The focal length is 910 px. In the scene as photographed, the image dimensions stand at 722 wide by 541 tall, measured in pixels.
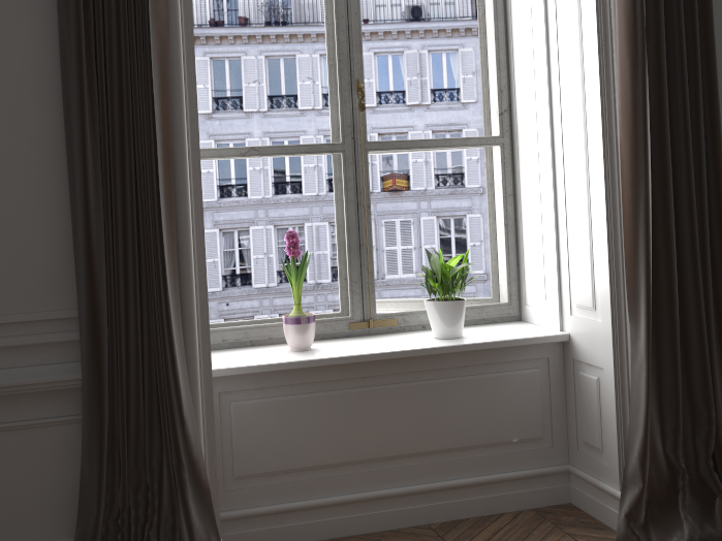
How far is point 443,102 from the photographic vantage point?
268 inches

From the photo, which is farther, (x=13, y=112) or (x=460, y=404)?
(x=460, y=404)

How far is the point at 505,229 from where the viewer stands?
402 cm

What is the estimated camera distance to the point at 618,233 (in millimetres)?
3410

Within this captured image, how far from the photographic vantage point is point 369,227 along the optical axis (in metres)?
3.83

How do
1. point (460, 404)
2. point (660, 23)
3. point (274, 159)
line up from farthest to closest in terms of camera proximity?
point (274, 159), point (460, 404), point (660, 23)

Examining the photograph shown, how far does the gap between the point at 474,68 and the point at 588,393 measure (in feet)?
12.2

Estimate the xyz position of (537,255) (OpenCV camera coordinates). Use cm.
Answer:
(74, -7, 390)

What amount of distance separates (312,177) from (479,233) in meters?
1.33

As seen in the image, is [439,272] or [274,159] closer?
[439,272]

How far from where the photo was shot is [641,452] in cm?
332

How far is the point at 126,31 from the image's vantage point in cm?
274

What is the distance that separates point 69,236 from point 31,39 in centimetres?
63

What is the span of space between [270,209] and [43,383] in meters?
3.92

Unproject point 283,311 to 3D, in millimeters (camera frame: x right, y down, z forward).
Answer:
(-570, 297, 6723)

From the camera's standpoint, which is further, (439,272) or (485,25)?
(485,25)

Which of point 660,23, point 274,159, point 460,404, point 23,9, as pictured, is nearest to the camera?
point 23,9

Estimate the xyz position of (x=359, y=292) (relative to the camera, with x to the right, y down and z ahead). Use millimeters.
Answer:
(-6, 91, 3843)

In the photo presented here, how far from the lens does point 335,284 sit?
6.81m

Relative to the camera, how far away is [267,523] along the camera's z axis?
3.46 m

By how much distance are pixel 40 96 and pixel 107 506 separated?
1.29 m

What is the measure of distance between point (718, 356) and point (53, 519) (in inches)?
94.1

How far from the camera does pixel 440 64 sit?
6.77m
